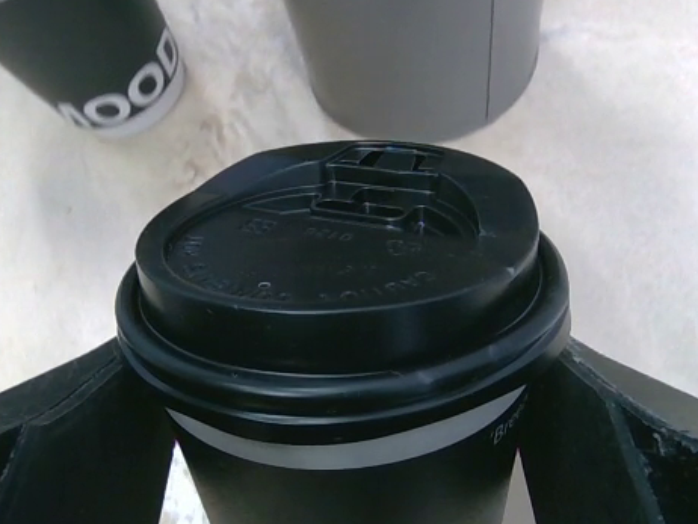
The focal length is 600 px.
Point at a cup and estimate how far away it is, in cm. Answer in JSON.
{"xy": [342, 316], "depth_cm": 8.5}
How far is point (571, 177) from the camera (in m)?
0.24
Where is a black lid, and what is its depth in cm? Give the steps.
Position in the image: (328, 266)
Edge pixels: (121, 338), (537, 222)
Size in pixels = sqrt((537 - 121)^2 + (338 - 222)^2) = 432 px
True size: about 7.7 cm
Depth = focal length * true size / size in pixels = 600 * 7.7 / 432 = 10.7 cm
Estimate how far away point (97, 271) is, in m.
0.26
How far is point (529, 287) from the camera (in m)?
0.10
